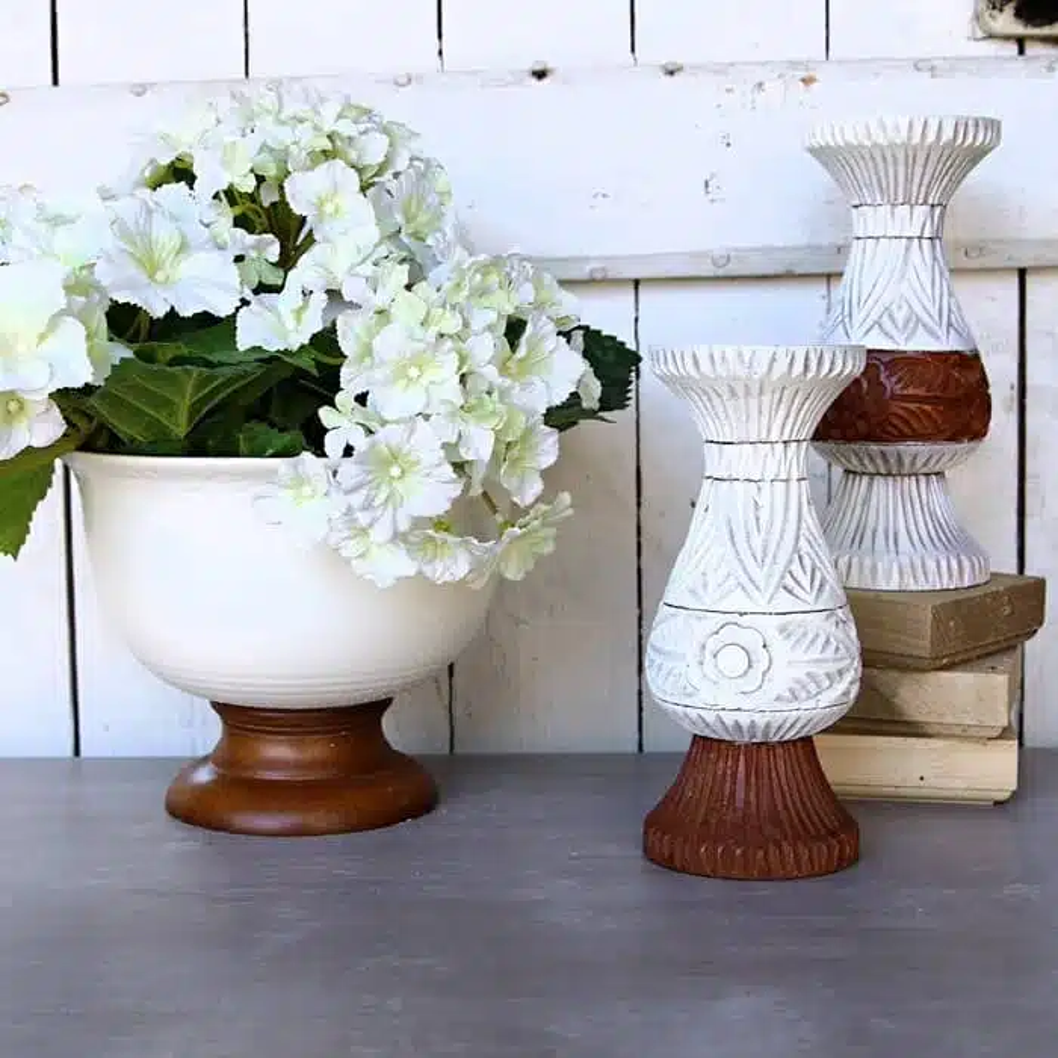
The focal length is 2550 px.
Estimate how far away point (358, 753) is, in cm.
128.6
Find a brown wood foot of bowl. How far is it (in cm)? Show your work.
Location: (301, 776)
Edge pixels: (174, 779), (428, 773)
Apparent size = sqrt((428 - 174)**2 + (779 - 773)**2) = 254 px
Actual size ~ 12.7 cm
Distance = focal length * actual size / apparent size = 2550 * 12.7 / 254 = 127.5 cm
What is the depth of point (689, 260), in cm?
144.4
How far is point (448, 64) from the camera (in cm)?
146.1
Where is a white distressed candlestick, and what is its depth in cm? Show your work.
Location: (753, 623)
Edge pixels: (748, 877), (757, 346)
Apparent size = sqrt((757 - 748)**2 + (877 - 346)**2) = 531 px
Actual size ~ 24.6 cm
Distance = focal length * actual size / apparent size = 2550 * 24.6 / 531 = 118.1 cm
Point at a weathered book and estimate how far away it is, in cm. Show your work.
Location: (946, 621)
Edge pixels: (859, 635), (1043, 608)
Apparent size = sqrt((1043 - 859)**2 + (635 - 608)**2) = 186 px
Actual size ~ 9.4 cm
Distance = focal length * actual size / apparent size = 2550 * 9.4 / 186 = 128.9 cm
